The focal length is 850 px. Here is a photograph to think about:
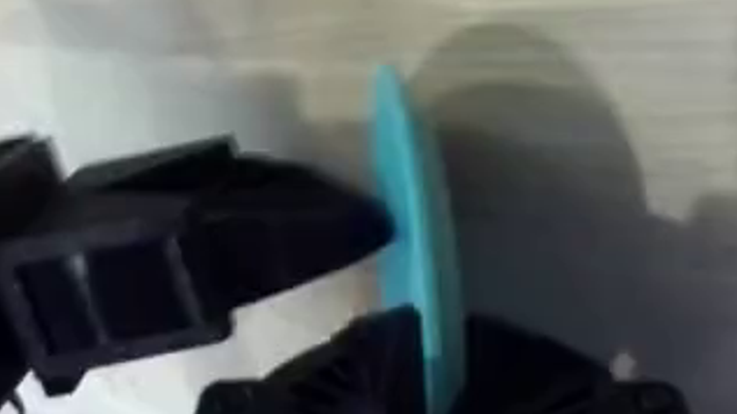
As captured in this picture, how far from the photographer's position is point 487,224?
0.795 feet

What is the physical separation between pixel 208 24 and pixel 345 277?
0.100m

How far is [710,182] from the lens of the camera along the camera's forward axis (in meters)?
0.192

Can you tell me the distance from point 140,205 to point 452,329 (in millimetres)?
94

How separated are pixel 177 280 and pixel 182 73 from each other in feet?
0.421

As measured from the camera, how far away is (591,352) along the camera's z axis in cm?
22.9

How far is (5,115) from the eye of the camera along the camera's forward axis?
43.8 centimetres

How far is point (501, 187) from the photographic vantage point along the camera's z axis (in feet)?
0.771

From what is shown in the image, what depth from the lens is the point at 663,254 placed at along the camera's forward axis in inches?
8.09

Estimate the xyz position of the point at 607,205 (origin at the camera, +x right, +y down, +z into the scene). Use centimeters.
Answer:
(6.1, 0.0, 21.3)

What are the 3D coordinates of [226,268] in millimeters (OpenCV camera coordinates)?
(-37, 17, 228)

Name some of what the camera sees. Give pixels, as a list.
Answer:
- turquoise plate (412, 210)

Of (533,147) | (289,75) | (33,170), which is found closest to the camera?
(533,147)

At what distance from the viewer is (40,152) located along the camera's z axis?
26.7 cm

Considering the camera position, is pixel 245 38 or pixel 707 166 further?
pixel 245 38

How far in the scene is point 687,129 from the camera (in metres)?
0.192
